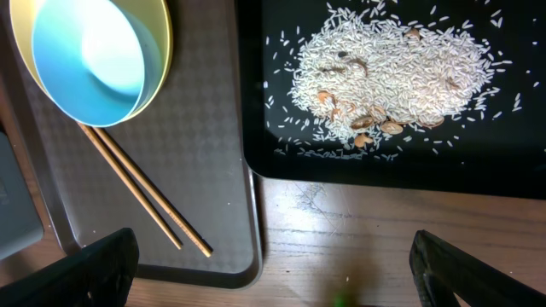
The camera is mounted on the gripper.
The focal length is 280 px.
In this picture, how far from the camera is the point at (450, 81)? ~22.5 centimeters
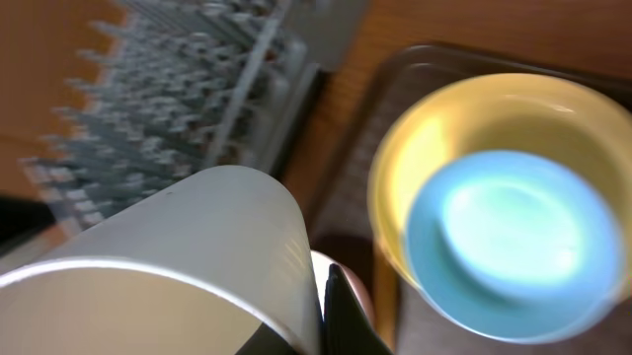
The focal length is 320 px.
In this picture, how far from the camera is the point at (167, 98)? ~51.2 centimeters
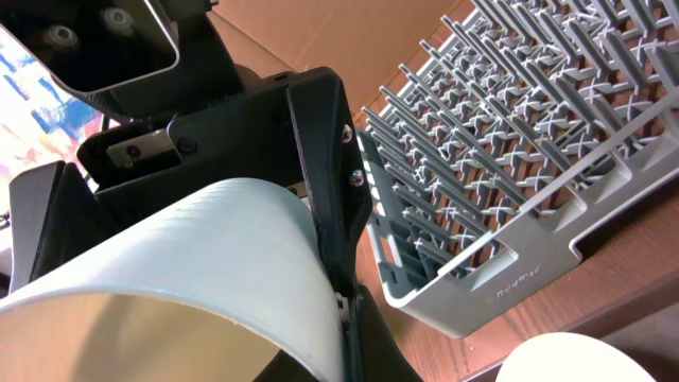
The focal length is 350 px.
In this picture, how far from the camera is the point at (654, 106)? ~24.4 centimeters
